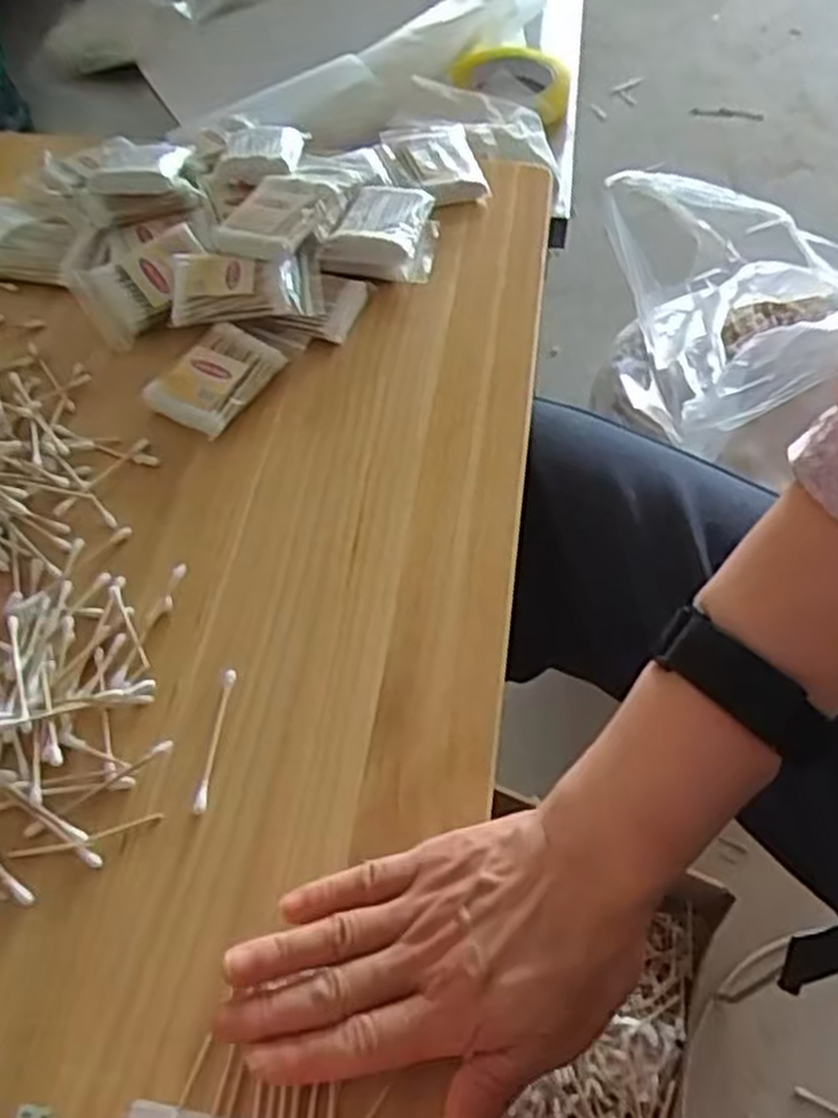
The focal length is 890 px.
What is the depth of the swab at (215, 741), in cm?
42.2
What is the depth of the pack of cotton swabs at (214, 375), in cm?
55.1
